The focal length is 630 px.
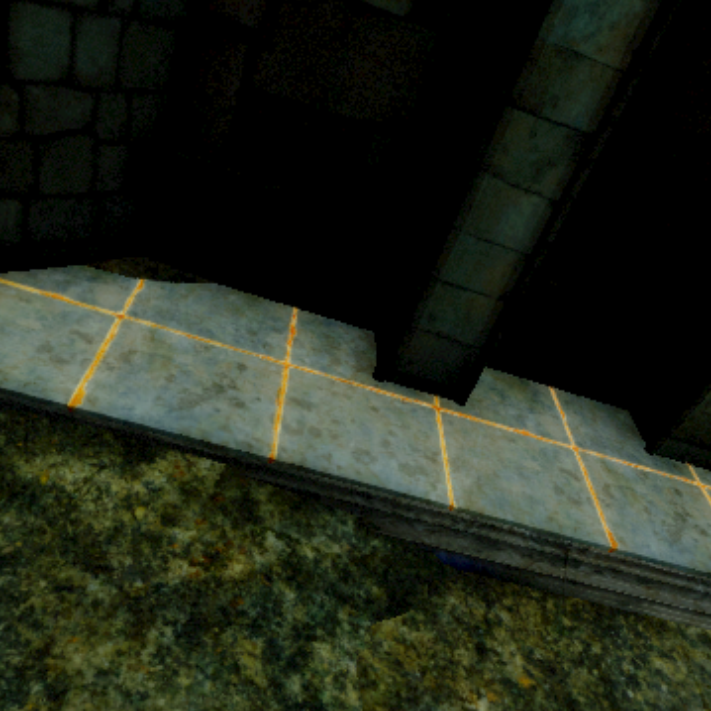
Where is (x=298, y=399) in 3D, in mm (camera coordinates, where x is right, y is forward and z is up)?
(-375, 4062, -302)

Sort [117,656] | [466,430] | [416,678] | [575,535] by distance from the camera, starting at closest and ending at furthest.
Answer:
[117,656], [416,678], [575,535], [466,430]

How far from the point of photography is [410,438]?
414 cm

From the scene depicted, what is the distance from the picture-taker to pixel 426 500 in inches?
147

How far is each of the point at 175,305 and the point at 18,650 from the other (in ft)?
8.21

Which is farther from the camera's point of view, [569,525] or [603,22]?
[569,525]

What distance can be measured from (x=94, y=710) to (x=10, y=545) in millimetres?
878

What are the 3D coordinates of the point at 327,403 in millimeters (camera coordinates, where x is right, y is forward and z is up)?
(-187, 4139, -333)

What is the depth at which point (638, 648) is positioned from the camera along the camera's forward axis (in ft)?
12.3

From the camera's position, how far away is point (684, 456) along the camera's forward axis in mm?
5092

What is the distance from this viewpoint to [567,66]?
368 centimetres

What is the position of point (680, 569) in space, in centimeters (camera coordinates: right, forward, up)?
(211, 408, -141)

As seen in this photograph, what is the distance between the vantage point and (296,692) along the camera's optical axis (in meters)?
2.78

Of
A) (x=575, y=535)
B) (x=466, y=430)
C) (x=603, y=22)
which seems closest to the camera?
(x=603, y=22)

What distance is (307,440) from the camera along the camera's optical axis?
378 cm

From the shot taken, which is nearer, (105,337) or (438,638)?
(438,638)

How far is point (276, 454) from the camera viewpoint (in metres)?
3.59

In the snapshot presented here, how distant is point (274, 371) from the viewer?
4.21 meters

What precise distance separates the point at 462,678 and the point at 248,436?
174cm

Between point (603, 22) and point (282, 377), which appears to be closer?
point (603, 22)

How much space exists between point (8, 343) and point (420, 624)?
279 centimetres

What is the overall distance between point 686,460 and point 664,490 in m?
0.57

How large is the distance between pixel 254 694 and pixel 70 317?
251cm
